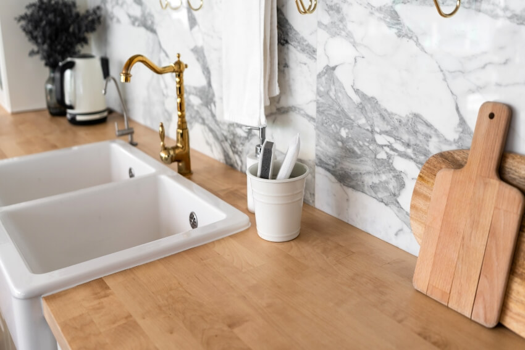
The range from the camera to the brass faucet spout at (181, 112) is 198 cm.
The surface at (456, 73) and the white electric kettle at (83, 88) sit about 136 cm from each other.
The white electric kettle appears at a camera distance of 245 cm.
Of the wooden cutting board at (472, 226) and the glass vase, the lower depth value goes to the wooden cutting board.
